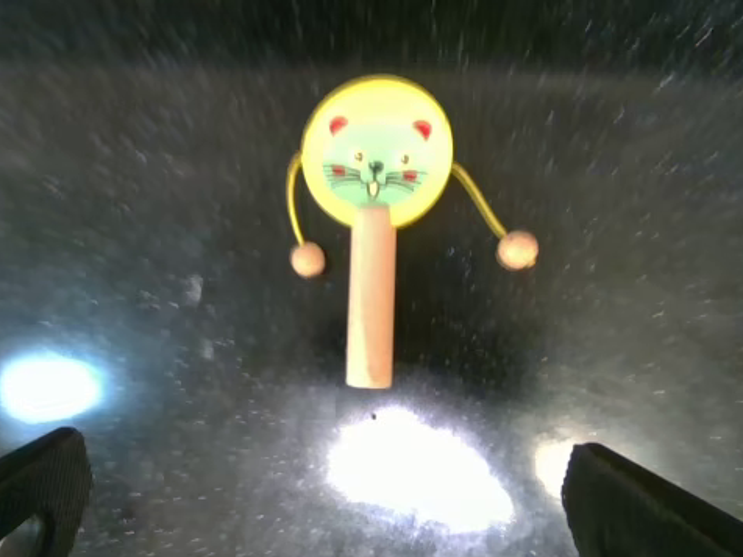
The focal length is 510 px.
Could you tell me the side and height adjustment to line the gripper up with the small rattle drum at x=373, y=172? In mm, please.
11 millimetres to the right, then 28 millimetres up
